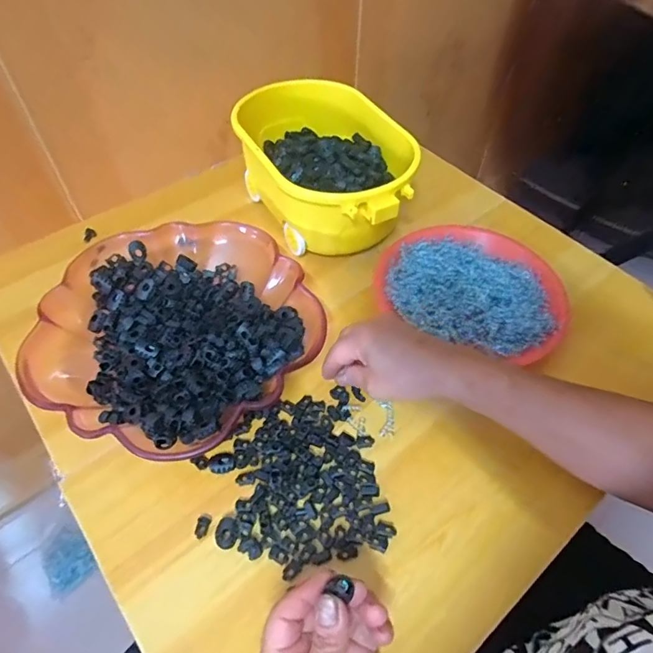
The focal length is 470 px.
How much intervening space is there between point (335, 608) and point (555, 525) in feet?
0.656

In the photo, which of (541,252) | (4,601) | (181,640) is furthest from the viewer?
(4,601)

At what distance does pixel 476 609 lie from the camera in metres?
0.349

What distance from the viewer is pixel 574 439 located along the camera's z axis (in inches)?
13.75

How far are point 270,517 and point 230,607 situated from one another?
66 mm

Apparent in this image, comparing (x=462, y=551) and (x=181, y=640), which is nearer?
(x=181, y=640)

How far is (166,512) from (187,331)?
0.160m

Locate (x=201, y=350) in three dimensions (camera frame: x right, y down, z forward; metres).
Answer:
(-0.112, 0.021, 0.424)

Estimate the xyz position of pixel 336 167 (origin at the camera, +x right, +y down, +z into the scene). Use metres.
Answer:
(0.012, -0.178, 0.532)

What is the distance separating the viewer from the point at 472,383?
357 mm

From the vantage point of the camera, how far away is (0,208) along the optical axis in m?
0.522

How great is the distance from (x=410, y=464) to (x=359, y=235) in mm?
242

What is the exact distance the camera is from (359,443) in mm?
416

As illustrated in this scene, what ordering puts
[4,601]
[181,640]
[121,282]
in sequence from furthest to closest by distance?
[4,601], [121,282], [181,640]

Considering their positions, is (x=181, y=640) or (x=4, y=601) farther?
(x=4, y=601)

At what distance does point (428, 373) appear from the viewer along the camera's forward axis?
362 millimetres

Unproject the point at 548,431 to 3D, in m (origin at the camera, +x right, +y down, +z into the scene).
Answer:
(0.167, 0.079, 0.357)

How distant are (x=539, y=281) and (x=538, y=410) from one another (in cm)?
19.4

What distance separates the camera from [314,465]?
39.7 centimetres

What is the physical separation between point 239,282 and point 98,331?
5.74 inches

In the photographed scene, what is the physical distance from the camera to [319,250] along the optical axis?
53.3 centimetres

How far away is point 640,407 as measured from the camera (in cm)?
34.3

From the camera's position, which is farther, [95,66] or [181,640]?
[95,66]
